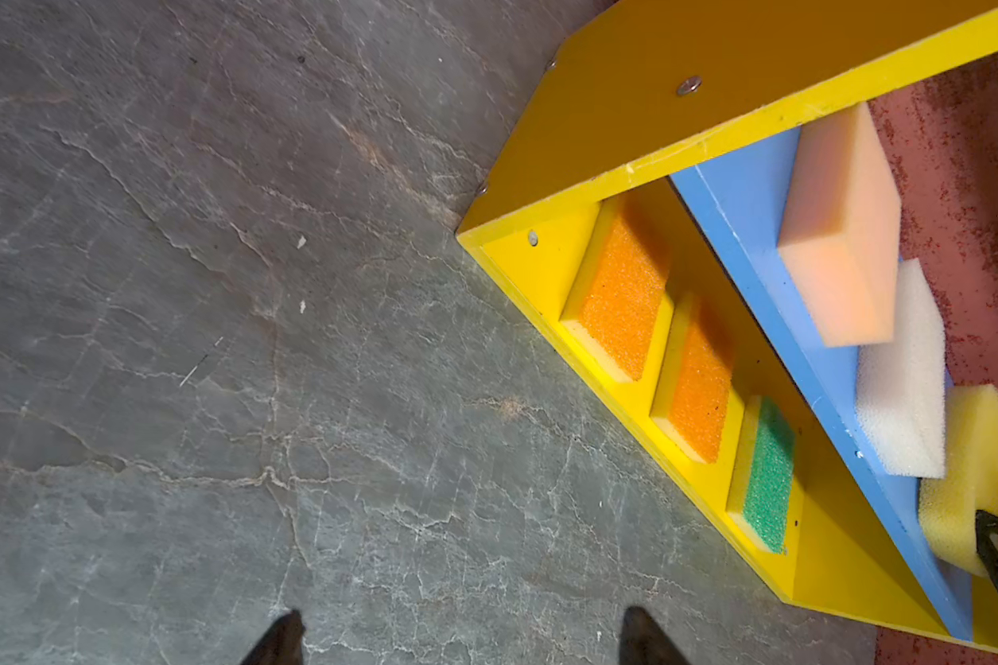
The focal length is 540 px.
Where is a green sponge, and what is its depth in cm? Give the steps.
Location: (766, 441)
Opposite edges: (754, 542), (769, 398)
Size in pixels = sqrt((769 - 754)**2 + (542 - 398)**2) = 145 px
Real size ~ 12.6 cm
Distance from the camera = focal length * real size / size in pixels = 540 * 12.6 / 145 = 46.9 cm
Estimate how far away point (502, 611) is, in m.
0.312
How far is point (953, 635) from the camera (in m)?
0.436
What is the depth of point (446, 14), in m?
0.338
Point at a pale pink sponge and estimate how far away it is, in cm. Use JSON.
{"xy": [841, 226], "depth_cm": 24.3}
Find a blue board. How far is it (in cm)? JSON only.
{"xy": [735, 189], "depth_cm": 23.9}
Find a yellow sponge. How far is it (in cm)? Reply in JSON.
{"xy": [989, 448], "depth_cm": 38.2}
